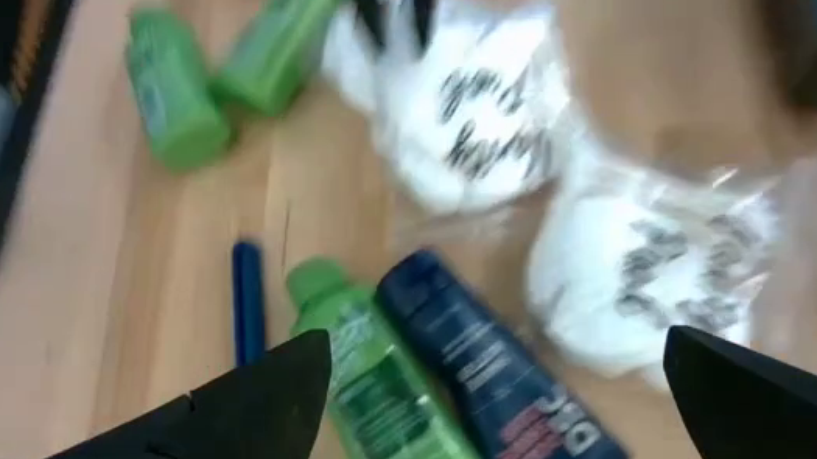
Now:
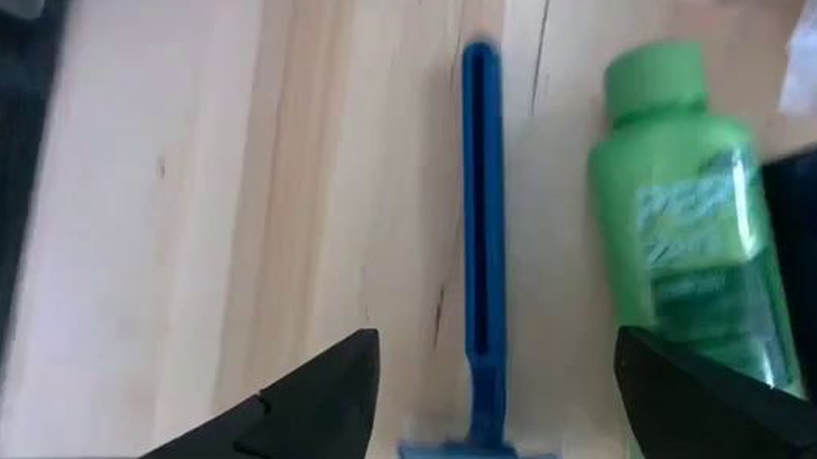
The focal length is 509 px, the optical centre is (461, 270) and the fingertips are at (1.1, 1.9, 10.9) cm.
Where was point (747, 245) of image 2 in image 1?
[382, 350]
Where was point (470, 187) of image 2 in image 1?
[236, 333]
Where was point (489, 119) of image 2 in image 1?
[246, 290]
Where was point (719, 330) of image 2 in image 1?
[386, 403]
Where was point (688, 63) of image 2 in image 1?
[328, 267]
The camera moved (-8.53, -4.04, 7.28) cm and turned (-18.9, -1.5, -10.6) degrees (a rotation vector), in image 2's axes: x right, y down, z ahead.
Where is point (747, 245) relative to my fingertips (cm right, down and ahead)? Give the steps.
In image 1: (382, 350)
Lens distortion: small
Without the rotation = (382, 350) rotated by (18.9, 1.5, 10.6) degrees = (397, 167)
Disparity in x = 397 - 747 = -350 px
Pixels from centre = 397 - 461 = -64 px
Depth = (focal length * move right - pixels from centre * move ahead) / disparity = (509 * (-8.53) - (-64) * 7.28) / (-350) = (-4341.77 - (-465.92)) / (-350) = -3875.85 / (-350) = 11.1 cm
Right of the camera = (x - centre x) * depth / focal length = (747 - 461) * 11.1 / 509 = 6.2 cm
Down from the camera = (y - centre y) * depth / focal length = (245 - 270) * 11.1 / 509 = -0.5 cm
From the fingertips = (right, down, depth) - fingertips = (6.2, -0.5, 11.1) - (1.1, 1.9, 10.9) = (5.1, -2.4, 0.2) cm
Between the fingers? no
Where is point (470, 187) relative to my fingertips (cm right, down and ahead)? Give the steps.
In image 1: (236, 333)
Lens distortion: small
Without the rotation = (236, 333) rotated by (18.9, 1.5, 10.6) degrees = (254, 122)
Disparity in x = 254 - 470 = -216 px
Pixels from centre = 254 - 461 = -207 px
Depth = (focal length * move right - pixels from centre * move ahead) / disparity = (509 * (-8.53) - (-207) * 7.28) / (-216) = (-4341.77 - (-1506.96)) / (-216) = -2834.81 / (-216) = 13.1 cm
Right of the camera = (x - centre x) * depth / focal length = (470 - 461) * 13.1 / 509 = 0.2 cm
Down from the camera = (y - centre y) * depth / focal length = (187 - 270) * 13.1 / 509 = -2.1 cm
From the fingertips = (right, down, depth) - fingertips = (0.2, -2.1, 13.1) - (1.1, 1.9, 10.9) = (-0.9, -4.0, 2.2) cm
Between the fingers? no
